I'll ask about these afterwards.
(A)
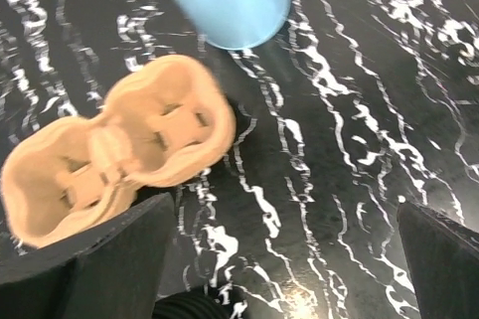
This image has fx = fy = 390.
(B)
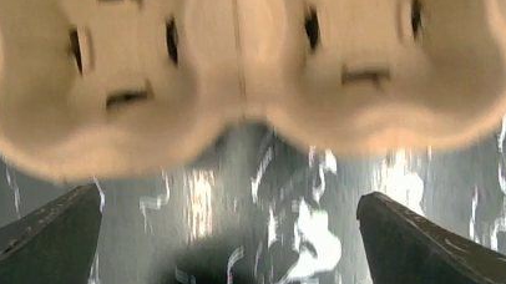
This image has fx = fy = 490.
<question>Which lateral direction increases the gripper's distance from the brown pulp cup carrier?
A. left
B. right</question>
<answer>A</answer>
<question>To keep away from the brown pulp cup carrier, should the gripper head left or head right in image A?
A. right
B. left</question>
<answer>A</answer>
